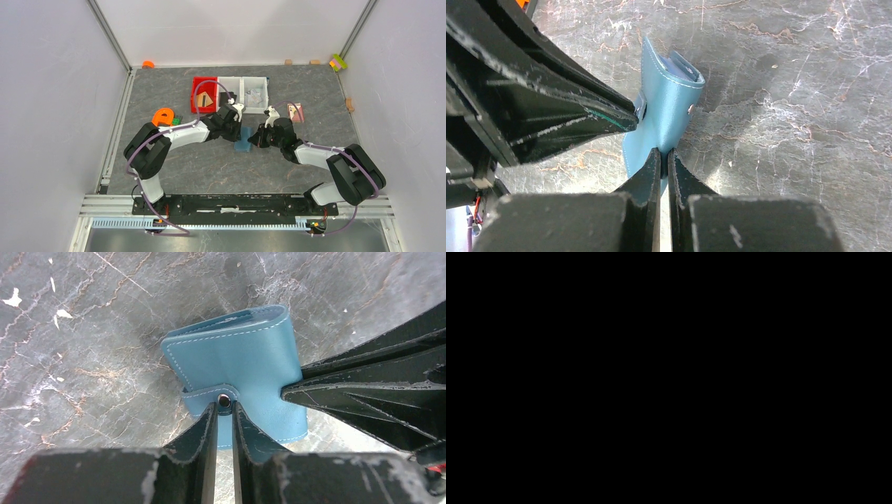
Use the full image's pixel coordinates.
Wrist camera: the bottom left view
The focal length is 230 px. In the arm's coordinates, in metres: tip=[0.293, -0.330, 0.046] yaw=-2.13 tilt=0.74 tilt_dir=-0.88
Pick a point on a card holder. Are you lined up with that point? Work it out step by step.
Card holder: at (236, 362)
Spot straight below the gripper: (211, 393)
Error right in the image ≈ 0.003 m
Error up in the image ≈ 0.030 m
Image right, in the arm's axes = (cos(yaw), sin(yaw)) = (cos(-2.13), sin(-2.13)) = (-0.531, -0.848)
Image up, in the arm's axes = (-sin(yaw), cos(yaw)) = (0.848, -0.531)
Move = error right × image right + error up × image up = 0.003 × (-0.531, -0.848) + 0.030 × (0.848, -0.531) = (0.024, -0.018) m
New position = tip + move = (0.293, -0.330) + (0.024, -0.018) = (0.317, -0.348) m
Distance to move = √(0.024² + (-0.018)²) = 0.030 m
Lined up (within 0.02 m)? 0.030 ≥ 0.02, so no
